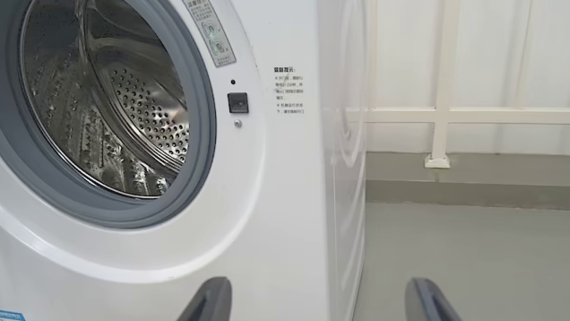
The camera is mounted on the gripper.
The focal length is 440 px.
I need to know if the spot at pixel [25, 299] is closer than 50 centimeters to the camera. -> Nope.
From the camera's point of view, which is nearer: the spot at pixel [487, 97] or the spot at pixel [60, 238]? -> The spot at pixel [60, 238].
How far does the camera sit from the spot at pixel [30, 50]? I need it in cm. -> 64.8 centimeters.
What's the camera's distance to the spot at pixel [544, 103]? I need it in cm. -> 117.0 centimeters.
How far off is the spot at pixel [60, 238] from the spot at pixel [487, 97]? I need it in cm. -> 108.4 centimeters.
